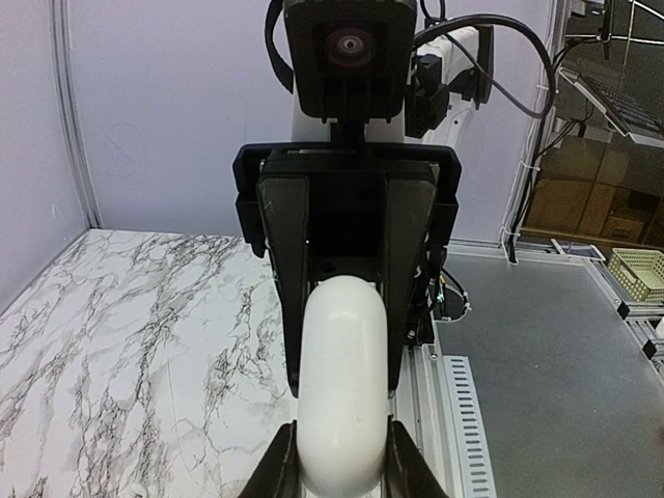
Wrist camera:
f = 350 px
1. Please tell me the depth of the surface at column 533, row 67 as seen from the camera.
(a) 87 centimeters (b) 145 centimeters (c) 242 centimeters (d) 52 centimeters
(d)
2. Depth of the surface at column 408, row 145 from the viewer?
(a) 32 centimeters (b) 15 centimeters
(b)
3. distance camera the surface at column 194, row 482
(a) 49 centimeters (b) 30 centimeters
(b)
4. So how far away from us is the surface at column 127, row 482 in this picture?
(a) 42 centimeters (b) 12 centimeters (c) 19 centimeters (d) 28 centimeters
(d)
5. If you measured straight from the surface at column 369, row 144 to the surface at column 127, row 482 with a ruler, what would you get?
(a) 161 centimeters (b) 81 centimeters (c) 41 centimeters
(c)
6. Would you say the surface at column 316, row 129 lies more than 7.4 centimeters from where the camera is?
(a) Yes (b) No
(a)
